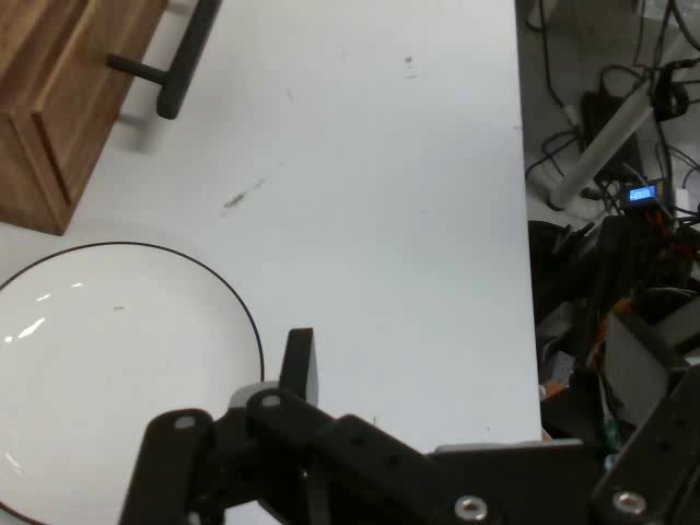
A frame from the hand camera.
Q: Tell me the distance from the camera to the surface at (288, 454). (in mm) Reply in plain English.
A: It's 122 mm away.
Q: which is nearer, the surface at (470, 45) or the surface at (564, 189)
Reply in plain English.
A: The surface at (470, 45) is closer to the camera.
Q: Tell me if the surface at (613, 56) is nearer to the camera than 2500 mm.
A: yes
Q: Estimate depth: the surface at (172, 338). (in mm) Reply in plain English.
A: I'd say 444 mm.
